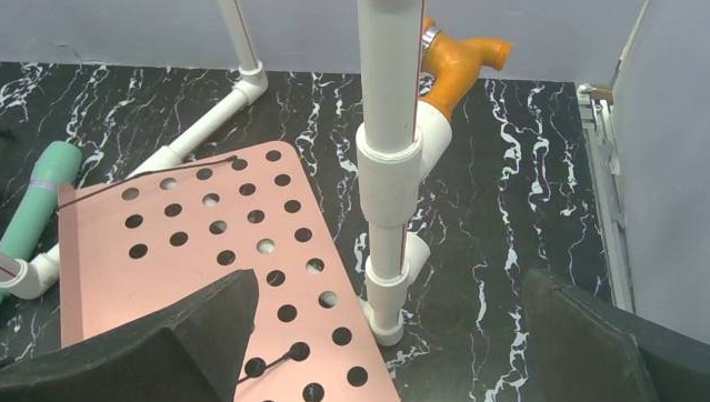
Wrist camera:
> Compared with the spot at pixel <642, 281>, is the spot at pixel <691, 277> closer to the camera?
Yes.
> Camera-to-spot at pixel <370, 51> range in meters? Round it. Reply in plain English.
0.19 metres.
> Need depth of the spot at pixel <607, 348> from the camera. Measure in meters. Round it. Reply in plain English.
It's about 0.09 metres away.
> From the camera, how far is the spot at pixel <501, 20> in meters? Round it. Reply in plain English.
Maybe 0.64 metres.
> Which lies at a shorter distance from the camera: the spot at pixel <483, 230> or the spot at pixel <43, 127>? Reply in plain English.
That's the spot at pixel <483, 230>.
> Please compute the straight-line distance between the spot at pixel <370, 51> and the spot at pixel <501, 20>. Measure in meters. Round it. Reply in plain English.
The distance is about 0.53 metres.
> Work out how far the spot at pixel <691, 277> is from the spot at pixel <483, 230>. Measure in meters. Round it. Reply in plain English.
~0.22 metres
